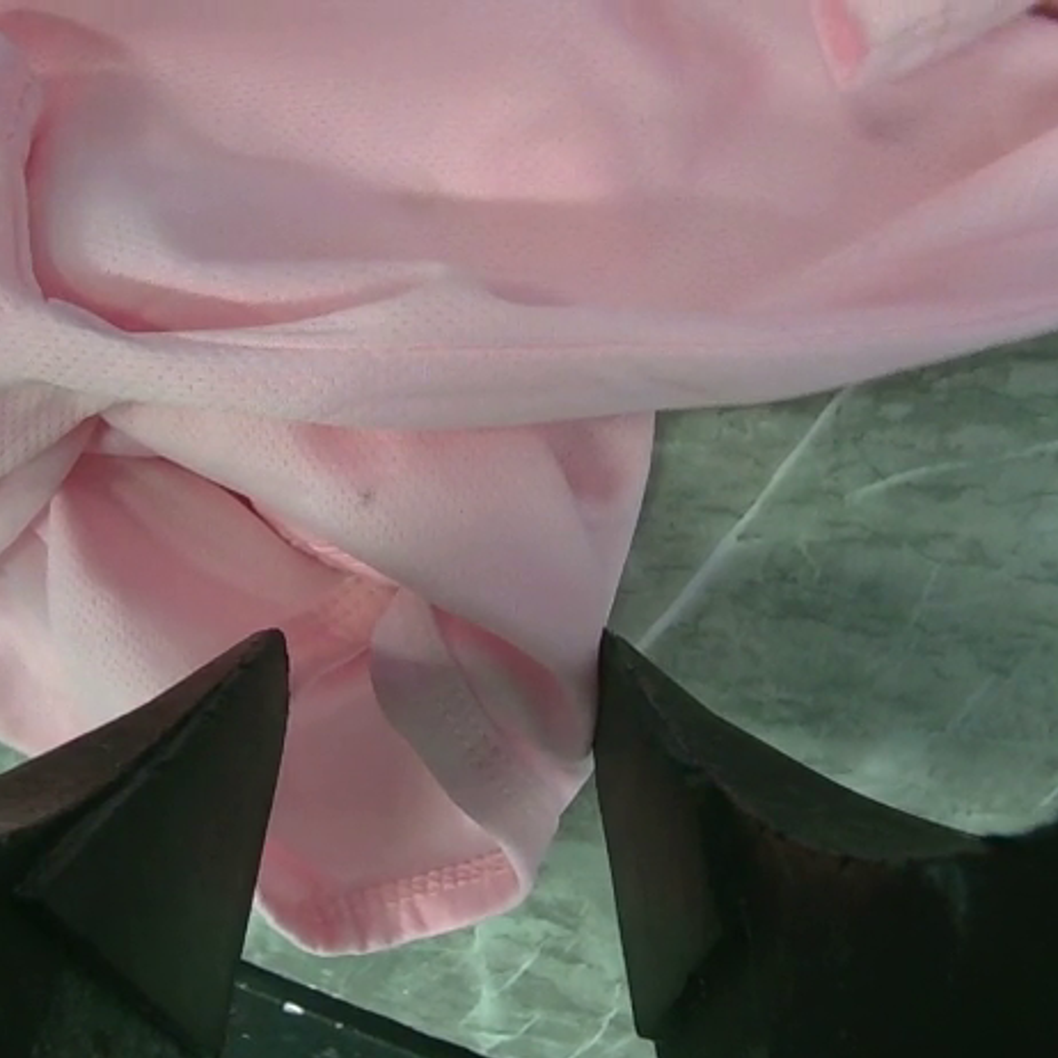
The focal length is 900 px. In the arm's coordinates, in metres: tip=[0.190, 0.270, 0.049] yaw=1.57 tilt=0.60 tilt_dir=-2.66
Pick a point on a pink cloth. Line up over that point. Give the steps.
Pink cloth: pixel (156, 330)
Going straight down, the gripper lands at: (442, 646)
Gap right in the picture ≈ -0.031 m
Gap up in the picture ≈ 0.055 m
Picture right, in the arm's axes = (cos(yaw), sin(yaw)) = (cos(1.57), sin(1.57)) = (0.001, 1.000)
Picture up, in the arm's axes = (-sin(yaw), cos(yaw)) = (-1.000, 0.001)
Move = gap right × picture right + gap up × picture up = -0.031 × (0.001, 1.000) + 0.055 × (-1.000, 0.001) = (-0.055, -0.031) m
New position = tip + move = (0.190, 0.270) + (-0.055, -0.031) = (0.135, 0.239) m
Length of the move = √((-0.055)² + (-0.031)²) = 0.063 m
Lined up before moving (within 0.02 m)? 0.063 ≥ 0.02, so no
